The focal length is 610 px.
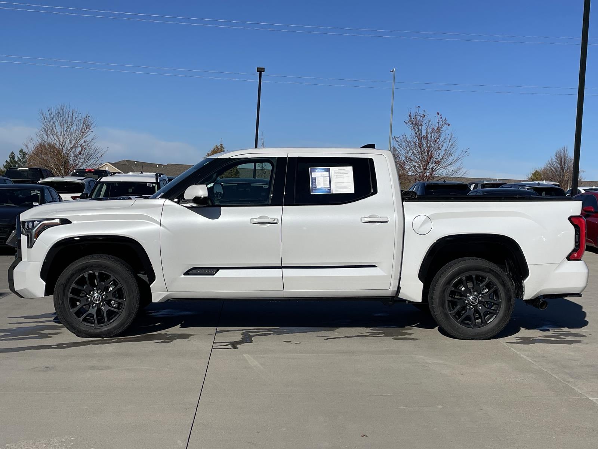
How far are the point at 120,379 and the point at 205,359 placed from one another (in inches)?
34.1

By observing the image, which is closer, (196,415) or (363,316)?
(196,415)

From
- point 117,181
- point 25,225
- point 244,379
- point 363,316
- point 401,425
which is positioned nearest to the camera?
point 401,425

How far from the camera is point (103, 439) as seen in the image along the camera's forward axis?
153 inches

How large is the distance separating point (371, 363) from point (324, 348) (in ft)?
2.13

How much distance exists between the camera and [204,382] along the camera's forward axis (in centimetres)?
502

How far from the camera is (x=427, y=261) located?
629cm

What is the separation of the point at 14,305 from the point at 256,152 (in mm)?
4209

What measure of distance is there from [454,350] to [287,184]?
2391 mm

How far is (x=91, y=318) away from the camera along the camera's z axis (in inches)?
247

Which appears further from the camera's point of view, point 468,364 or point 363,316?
point 363,316

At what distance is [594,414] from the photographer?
14.5 feet

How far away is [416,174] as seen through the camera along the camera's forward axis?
138 feet

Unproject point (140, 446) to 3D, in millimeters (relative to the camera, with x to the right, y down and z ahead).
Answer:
(-997, 1391, 3807)

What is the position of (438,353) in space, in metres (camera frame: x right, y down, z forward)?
(1.38, 1.27, 6.00)

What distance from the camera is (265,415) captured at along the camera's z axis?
4.34 metres

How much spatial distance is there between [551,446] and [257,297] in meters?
3.18

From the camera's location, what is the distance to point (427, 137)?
4212 centimetres

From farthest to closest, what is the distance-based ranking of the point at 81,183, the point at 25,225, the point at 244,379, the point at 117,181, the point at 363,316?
the point at 81,183 > the point at 117,181 > the point at 363,316 > the point at 25,225 > the point at 244,379

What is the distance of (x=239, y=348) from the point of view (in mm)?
6074

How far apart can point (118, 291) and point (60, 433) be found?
7.95ft

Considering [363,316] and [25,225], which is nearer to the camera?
[25,225]

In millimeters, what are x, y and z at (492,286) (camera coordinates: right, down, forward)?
(2045, 654, 6406)
